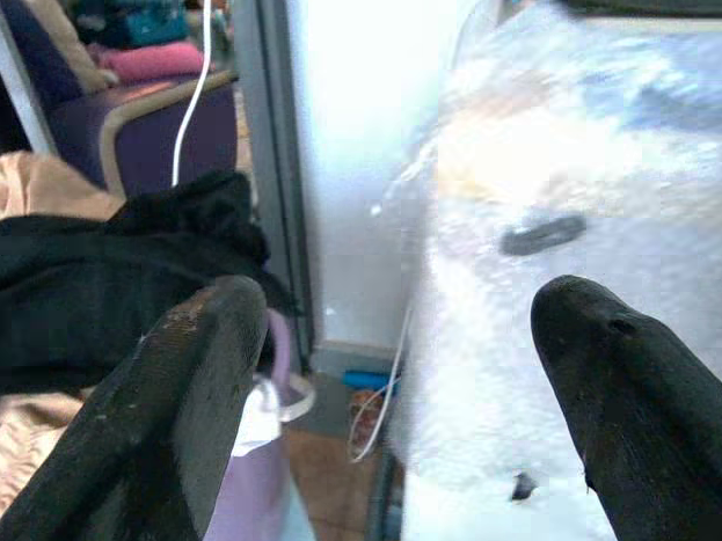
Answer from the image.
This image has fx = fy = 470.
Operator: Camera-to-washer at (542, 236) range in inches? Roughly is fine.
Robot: Approx. 11 inches.
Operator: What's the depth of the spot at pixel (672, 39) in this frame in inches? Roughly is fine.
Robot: Approx. 11 inches.
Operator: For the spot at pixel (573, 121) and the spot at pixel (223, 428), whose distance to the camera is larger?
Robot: The spot at pixel (573, 121).
